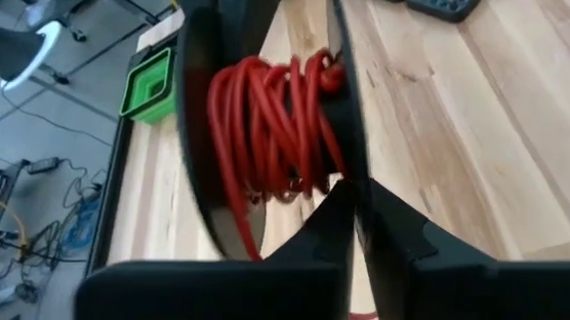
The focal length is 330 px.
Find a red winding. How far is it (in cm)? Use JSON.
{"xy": [267, 138], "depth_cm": 9.0}
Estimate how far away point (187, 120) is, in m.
0.08
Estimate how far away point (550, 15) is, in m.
0.36
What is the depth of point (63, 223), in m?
2.12
